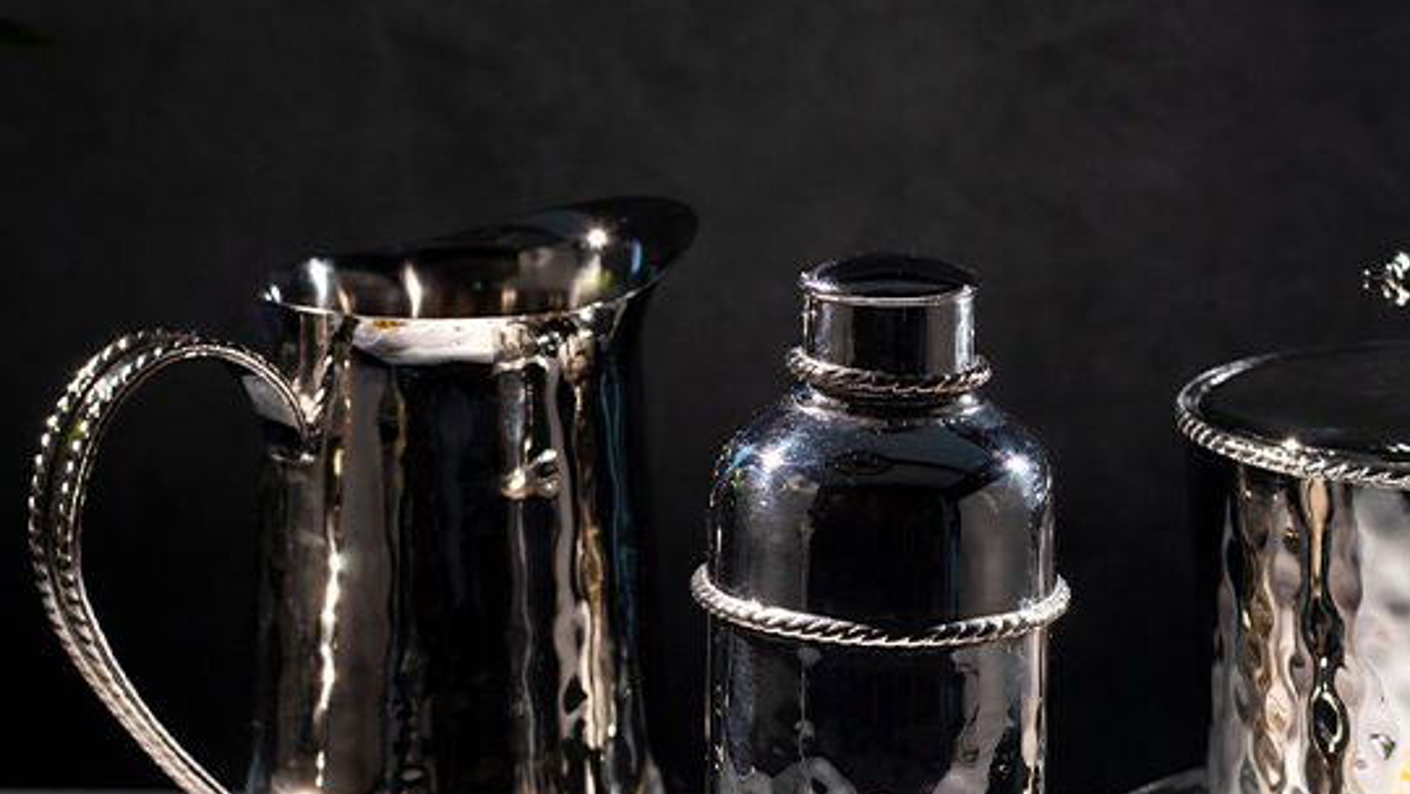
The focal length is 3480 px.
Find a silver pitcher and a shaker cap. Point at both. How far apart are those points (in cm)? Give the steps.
Silver pitcher: pixel (432, 662), depth ≈ 89.9 cm
Shaker cap: pixel (889, 314), depth ≈ 78.9 cm
Gap in the image plane ≈ 13.9 cm
Depth gap = 89.9 - 78.9 = 11.0 cm
Total distance = √(gap in the image plane² + depth gap²) = √(13.9² + 11.0²) = 17.7 cm
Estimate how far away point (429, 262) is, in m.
0.937
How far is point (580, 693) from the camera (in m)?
0.920
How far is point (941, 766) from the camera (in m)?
0.807
